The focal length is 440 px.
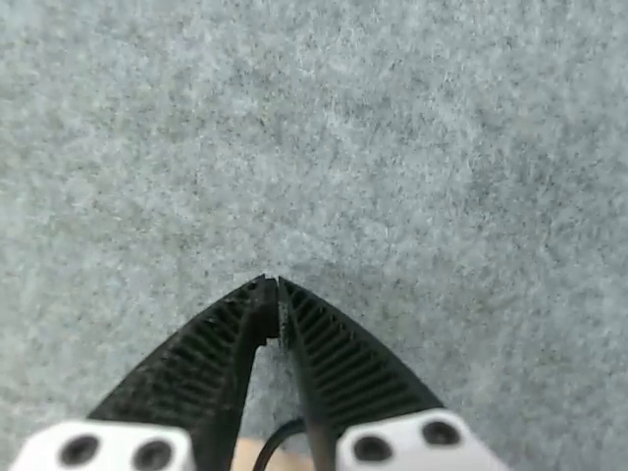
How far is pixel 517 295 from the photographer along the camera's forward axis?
0.15 meters

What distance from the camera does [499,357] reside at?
15.0cm

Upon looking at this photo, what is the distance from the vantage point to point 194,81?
0.15 meters

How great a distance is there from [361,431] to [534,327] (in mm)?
99

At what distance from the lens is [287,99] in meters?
0.15

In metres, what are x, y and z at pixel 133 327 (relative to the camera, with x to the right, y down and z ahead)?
(-0.057, 0.032, 0.146)

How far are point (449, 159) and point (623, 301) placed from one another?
0.08 metres

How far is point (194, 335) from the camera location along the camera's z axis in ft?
0.35

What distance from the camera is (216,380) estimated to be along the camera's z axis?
0.09m

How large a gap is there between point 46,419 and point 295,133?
12.2 centimetres

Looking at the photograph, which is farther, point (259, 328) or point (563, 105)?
point (563, 105)

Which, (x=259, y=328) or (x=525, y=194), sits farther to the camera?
(x=525, y=194)

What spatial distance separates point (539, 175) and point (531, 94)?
28mm

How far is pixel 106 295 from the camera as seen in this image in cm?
14.6

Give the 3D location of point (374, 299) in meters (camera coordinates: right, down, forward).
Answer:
(0.022, 0.024, 0.149)

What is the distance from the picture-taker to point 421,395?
9.1 cm

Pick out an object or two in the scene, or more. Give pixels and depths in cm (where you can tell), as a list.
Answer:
- black cable [286, 432]
- felt [315, 119]: 15.1 cm
